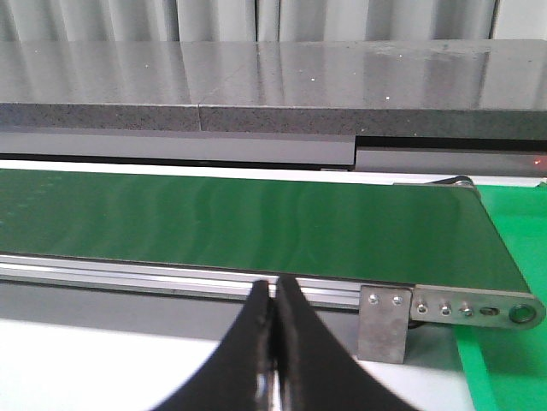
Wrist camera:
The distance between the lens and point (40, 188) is 431 millimeters.
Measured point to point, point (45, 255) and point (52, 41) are 1087 millimeters apart.
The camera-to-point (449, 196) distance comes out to 396 millimeters.
